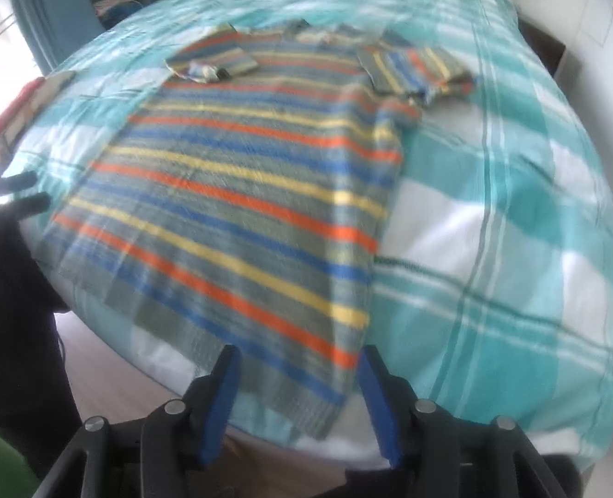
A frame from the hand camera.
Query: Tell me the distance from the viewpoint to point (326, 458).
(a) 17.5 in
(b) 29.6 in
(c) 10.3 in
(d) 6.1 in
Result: (d) 6.1 in
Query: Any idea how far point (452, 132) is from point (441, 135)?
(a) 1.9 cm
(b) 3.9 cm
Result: (a) 1.9 cm
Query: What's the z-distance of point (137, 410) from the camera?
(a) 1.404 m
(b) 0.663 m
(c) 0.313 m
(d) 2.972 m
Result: (b) 0.663 m
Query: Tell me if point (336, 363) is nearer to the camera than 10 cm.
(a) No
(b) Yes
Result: (a) No
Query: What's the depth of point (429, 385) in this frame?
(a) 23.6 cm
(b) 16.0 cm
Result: (b) 16.0 cm
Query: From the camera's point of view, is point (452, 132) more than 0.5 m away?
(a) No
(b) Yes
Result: (a) No
